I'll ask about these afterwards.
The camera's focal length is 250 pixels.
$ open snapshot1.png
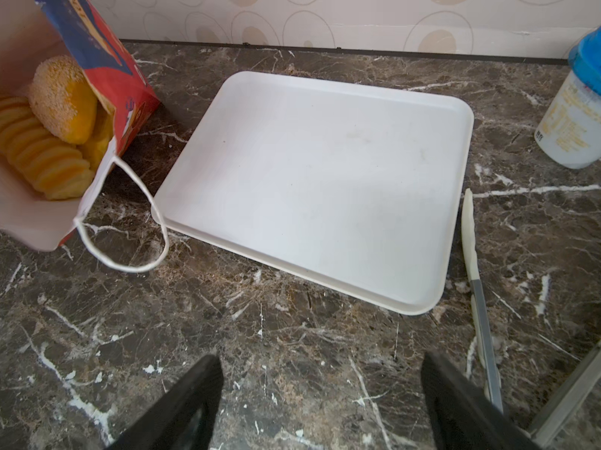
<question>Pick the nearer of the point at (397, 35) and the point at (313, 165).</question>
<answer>The point at (313, 165).</answer>
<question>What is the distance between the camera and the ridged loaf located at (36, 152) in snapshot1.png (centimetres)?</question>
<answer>33.8 cm.</answer>
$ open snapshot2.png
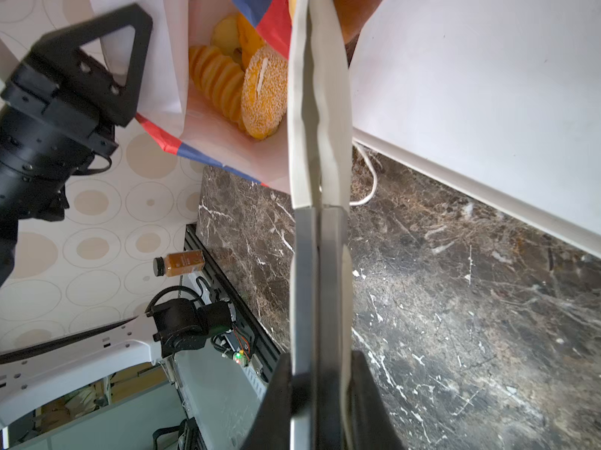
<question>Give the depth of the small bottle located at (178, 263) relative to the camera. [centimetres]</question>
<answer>64.0 cm.</answer>
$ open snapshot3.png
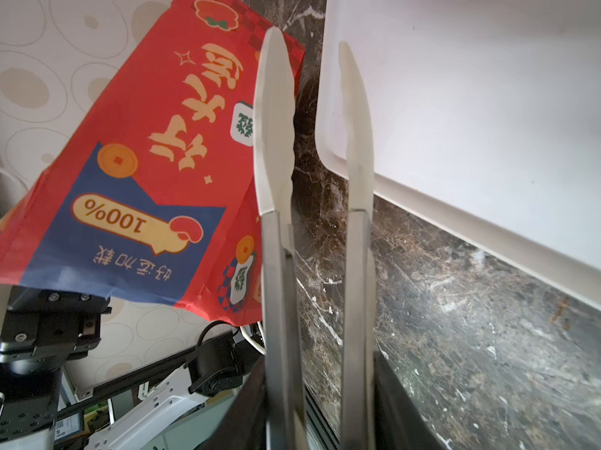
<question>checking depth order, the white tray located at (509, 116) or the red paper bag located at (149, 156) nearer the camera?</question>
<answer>The white tray.</answer>
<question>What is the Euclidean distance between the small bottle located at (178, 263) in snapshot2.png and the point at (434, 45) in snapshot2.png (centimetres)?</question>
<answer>63.7 cm.</answer>
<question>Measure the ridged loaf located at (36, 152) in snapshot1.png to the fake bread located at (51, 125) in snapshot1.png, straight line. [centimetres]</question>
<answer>3.6 cm.</answer>
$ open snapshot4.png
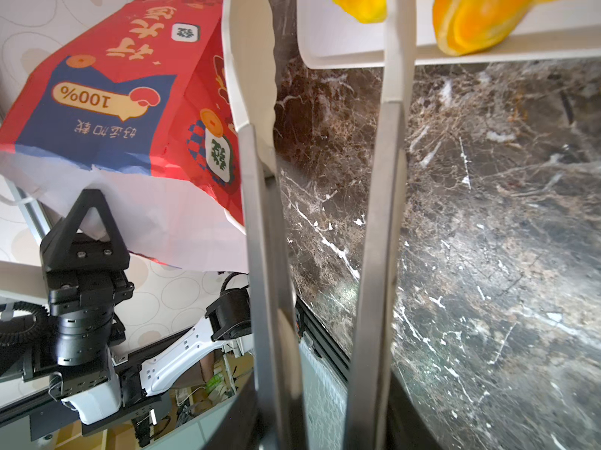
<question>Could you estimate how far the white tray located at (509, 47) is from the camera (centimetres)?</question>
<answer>12.8 cm.</answer>
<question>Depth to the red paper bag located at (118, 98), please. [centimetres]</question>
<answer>23.7 cm.</answer>
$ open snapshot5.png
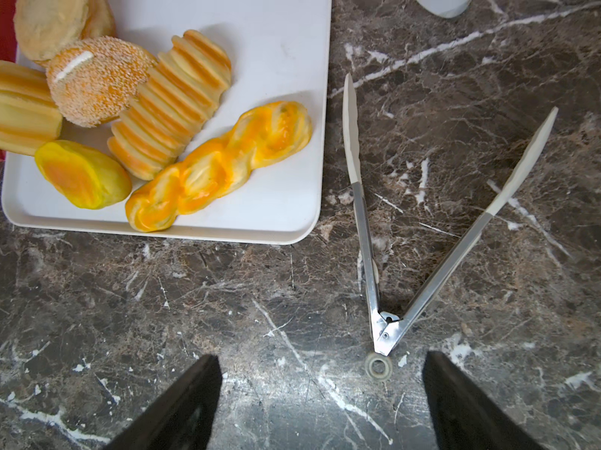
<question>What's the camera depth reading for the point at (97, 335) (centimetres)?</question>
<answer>30.3 cm.</answer>
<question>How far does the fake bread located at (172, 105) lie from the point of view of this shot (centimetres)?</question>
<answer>24.9 cm.</answer>
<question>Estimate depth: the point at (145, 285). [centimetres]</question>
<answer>29.1 cm.</answer>
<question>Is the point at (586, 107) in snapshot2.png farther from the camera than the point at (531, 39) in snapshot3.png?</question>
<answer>Yes.</answer>
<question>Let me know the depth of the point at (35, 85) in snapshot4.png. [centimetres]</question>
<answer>23.7 cm.</answer>
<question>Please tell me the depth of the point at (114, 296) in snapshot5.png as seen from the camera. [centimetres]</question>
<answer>30.0 cm.</answer>
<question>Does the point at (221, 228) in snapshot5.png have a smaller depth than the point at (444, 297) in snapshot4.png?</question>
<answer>No.</answer>
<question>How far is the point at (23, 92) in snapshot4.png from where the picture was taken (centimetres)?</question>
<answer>23.6 cm.</answer>
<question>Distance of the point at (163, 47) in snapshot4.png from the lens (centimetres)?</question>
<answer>25.5 cm.</answer>
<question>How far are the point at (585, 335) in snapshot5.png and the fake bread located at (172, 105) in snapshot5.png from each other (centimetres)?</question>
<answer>40.1 cm.</answer>
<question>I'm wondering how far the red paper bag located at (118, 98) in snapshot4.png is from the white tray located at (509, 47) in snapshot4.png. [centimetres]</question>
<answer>29.5 cm.</answer>
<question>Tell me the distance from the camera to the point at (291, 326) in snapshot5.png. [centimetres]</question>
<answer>24.7 cm.</answer>
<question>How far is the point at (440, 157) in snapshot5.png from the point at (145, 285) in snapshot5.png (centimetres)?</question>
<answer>32.5 cm.</answer>
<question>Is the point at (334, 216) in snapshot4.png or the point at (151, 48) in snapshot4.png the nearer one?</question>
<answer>The point at (151, 48) in snapshot4.png.</answer>
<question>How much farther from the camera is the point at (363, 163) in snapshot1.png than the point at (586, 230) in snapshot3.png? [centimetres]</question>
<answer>21.1 cm.</answer>
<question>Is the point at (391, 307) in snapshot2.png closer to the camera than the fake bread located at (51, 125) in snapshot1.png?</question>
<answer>Yes.</answer>
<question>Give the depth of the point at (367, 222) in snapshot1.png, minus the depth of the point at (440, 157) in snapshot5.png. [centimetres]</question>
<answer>7.2 cm.</answer>
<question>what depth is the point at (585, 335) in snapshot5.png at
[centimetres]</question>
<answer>18.2 cm.</answer>
